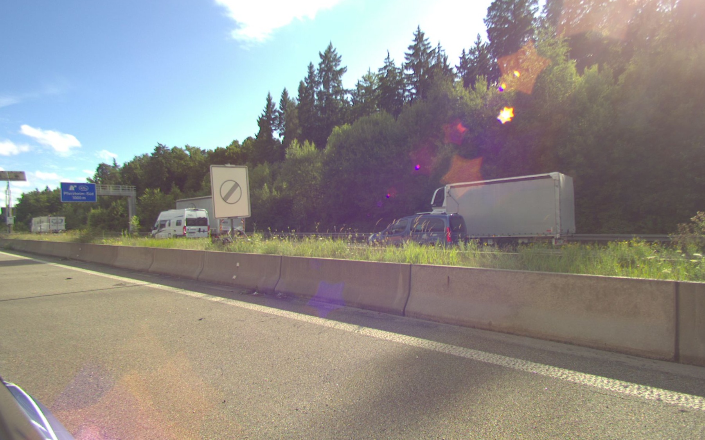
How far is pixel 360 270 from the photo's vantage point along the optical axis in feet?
24.2

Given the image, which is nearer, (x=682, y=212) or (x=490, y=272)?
(x=490, y=272)

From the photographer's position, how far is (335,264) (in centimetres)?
778

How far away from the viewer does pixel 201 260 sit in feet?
37.1

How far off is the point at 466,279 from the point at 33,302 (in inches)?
347

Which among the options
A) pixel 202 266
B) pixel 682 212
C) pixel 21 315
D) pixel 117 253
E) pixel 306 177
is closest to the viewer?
pixel 21 315

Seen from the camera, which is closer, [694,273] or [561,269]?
[694,273]

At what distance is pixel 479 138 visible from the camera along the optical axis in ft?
88.1

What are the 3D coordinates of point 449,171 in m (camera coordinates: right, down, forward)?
(7.25, -3.51, 29.21)

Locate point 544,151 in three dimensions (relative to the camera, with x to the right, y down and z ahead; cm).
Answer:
(1247, -431, 2542)

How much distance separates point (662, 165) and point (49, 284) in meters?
27.0

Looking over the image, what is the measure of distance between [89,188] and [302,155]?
4344cm

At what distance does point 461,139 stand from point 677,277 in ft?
78.2

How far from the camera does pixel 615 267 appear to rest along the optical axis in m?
5.03

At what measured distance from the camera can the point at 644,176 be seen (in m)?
22.1

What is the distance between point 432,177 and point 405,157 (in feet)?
8.91

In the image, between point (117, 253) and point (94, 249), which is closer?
point (117, 253)

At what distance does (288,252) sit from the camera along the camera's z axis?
891 cm

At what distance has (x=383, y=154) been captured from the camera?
1270 inches

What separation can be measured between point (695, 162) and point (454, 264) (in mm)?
20149

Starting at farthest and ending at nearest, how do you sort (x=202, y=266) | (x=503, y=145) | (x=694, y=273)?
(x=503, y=145)
(x=202, y=266)
(x=694, y=273)

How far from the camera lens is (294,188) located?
132 feet

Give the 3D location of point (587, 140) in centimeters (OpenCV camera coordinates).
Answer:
(1368, -449, 2283)
